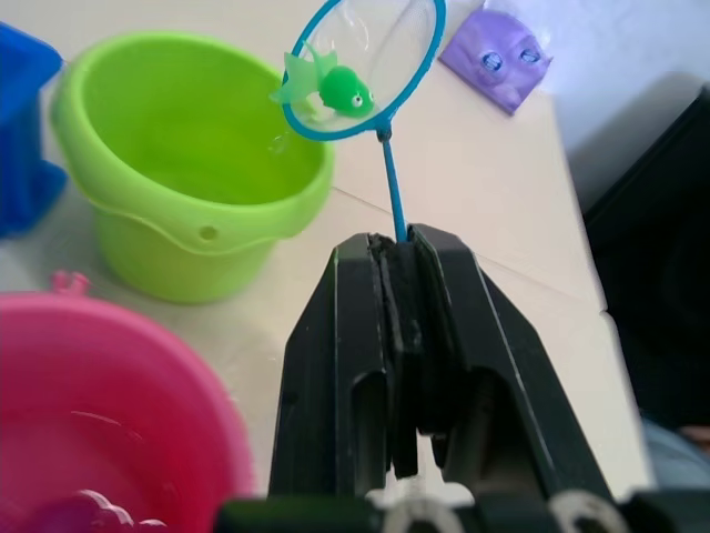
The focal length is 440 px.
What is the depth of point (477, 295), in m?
0.066
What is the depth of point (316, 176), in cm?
19.3
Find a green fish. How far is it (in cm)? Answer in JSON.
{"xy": [334, 88], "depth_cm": 16.9}
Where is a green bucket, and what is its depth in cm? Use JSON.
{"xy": [190, 167], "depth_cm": 24.6}
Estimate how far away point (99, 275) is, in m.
0.215
